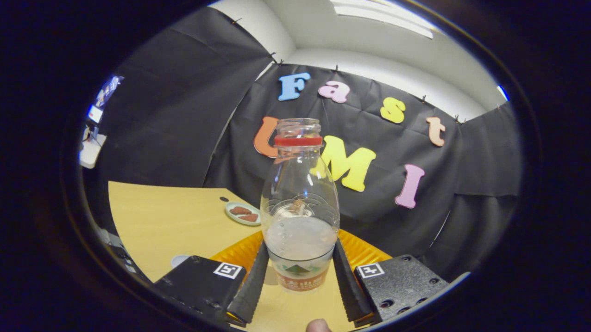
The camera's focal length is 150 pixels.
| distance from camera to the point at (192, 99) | 819 mm. |
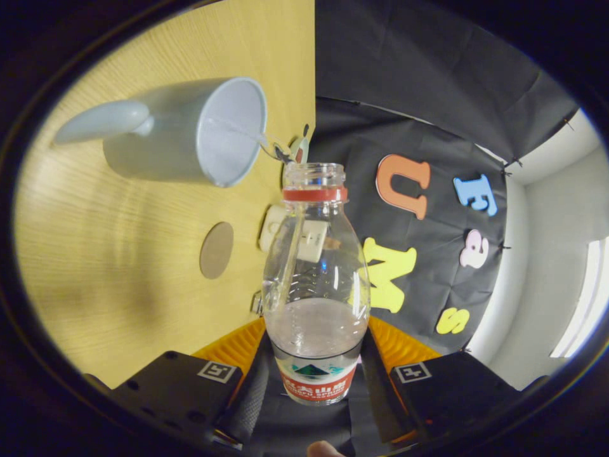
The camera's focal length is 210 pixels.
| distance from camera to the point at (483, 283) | 887 mm. |
